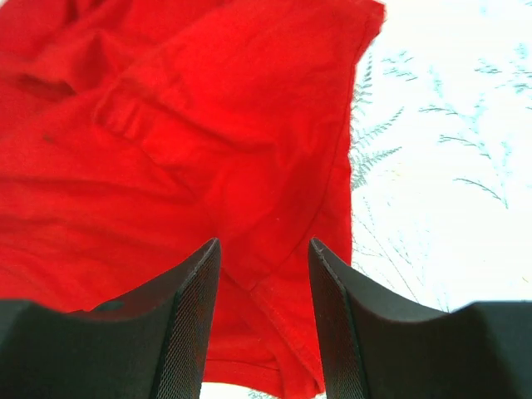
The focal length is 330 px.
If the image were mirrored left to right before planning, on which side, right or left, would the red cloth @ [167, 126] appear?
right
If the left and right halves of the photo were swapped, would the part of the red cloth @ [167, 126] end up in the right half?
yes
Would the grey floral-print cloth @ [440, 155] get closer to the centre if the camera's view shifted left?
no
